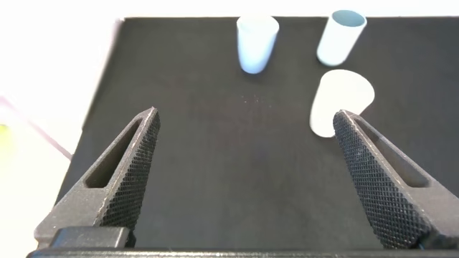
Physically, the light blue tumbler is about 11.0 cm in length.
The width across the light blue tumbler works out to 7.0 cm.
The distance between the lens and the light blue tumbler is 47.4 cm.
